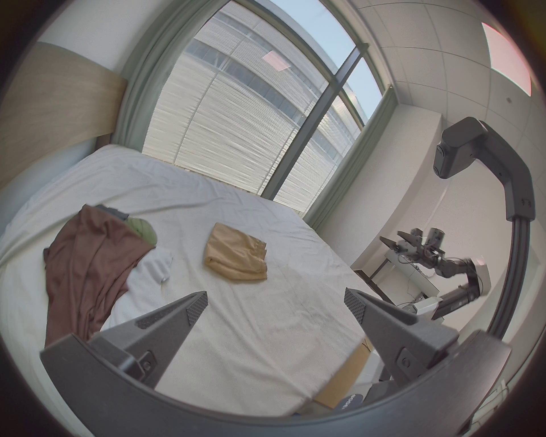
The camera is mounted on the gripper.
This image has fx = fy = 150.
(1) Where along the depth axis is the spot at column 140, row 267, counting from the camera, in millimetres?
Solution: 261 millimetres.
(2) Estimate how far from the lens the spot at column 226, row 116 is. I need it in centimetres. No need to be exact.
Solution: 110 centimetres.
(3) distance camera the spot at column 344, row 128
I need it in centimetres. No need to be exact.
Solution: 168 centimetres.
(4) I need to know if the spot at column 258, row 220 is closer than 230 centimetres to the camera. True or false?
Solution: True.
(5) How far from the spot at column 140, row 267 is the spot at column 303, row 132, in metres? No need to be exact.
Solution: 1.74 metres.
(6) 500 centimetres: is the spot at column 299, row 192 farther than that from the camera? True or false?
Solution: False.
